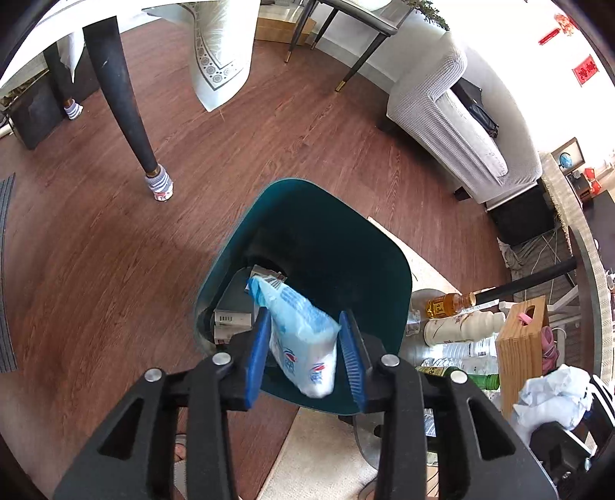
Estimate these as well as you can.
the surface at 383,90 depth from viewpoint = 117.0 centimetres
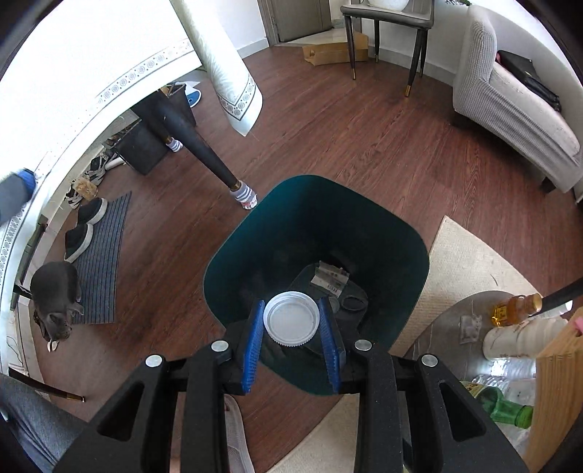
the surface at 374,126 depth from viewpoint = 70.9 centimetres
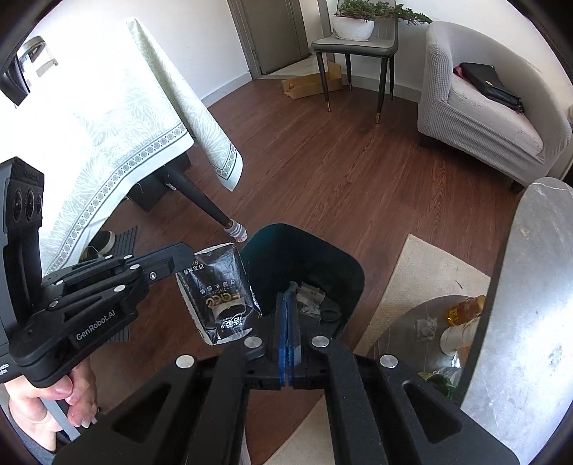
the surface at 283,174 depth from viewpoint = 87.5 centimetres
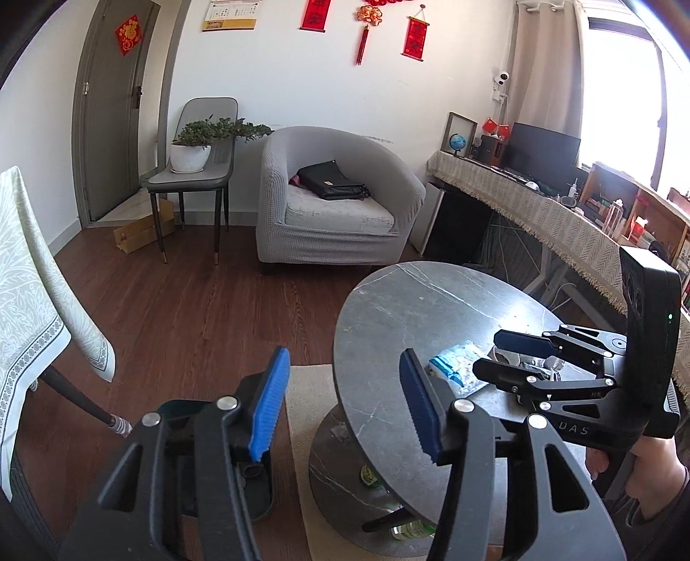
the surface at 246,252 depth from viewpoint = 134.8 centimetres
